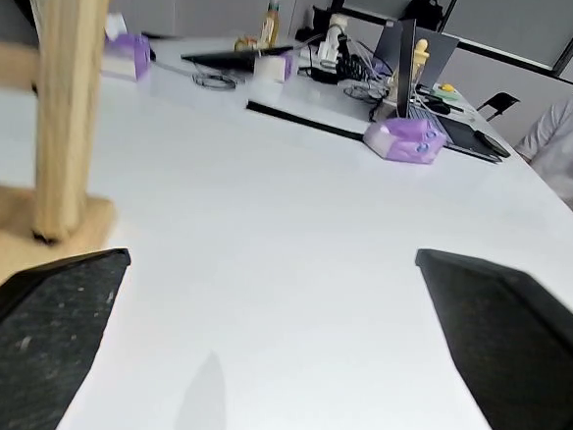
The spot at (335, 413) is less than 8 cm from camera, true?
no
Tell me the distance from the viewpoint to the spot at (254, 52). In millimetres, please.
Roughly 762 mm from the viewpoint.
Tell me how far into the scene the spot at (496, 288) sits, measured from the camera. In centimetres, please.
Around 6.5 cm.
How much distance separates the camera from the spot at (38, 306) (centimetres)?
6.2 cm.
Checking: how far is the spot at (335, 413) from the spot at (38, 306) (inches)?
6.2 in
